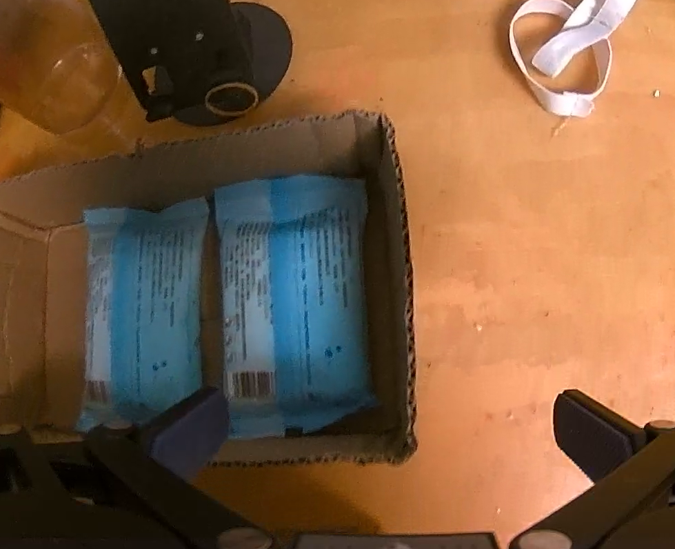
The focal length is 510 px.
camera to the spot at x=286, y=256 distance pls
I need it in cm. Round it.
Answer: Approx. 23 cm.
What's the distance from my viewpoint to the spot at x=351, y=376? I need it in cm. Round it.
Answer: Approx. 22 cm.
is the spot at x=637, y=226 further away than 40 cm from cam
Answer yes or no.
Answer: No.
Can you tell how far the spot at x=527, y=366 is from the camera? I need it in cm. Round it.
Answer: Approx. 23 cm.
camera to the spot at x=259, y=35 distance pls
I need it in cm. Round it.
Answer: Approx. 28 cm.
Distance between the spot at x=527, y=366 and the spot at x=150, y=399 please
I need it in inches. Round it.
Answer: Approx. 7 in.
